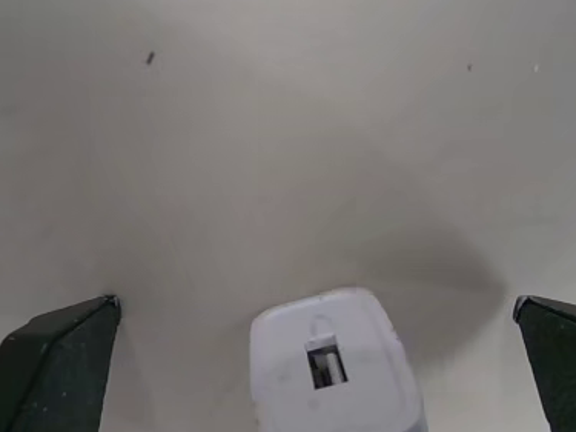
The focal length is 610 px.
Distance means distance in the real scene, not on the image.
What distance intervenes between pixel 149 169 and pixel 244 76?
2.0 cm

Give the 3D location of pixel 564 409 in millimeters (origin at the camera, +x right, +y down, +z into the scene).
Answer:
(40, 28, 88)

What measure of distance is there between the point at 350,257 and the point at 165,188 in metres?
0.032

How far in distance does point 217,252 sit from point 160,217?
0.035 ft

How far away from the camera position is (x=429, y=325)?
4.25 inches

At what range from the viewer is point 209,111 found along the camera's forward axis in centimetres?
9.1

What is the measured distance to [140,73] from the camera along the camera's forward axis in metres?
0.087

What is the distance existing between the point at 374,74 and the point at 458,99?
0.045ft

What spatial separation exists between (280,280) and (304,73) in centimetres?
3.4

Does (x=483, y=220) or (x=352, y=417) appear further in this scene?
(x=483, y=220)

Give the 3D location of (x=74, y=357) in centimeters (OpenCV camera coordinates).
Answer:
(-2.8, 1.9, 7.8)

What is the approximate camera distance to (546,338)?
0.094 meters

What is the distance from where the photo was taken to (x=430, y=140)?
0.096 metres

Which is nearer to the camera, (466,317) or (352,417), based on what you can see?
(352,417)

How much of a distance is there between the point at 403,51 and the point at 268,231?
0.034 metres

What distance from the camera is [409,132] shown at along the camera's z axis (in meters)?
0.095

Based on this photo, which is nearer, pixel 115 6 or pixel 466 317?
pixel 115 6

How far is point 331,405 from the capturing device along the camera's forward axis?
81 millimetres

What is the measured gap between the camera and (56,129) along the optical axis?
0.292 ft

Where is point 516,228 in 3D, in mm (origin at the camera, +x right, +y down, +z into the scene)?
(38, 2, 103)

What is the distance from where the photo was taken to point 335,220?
9.9 centimetres
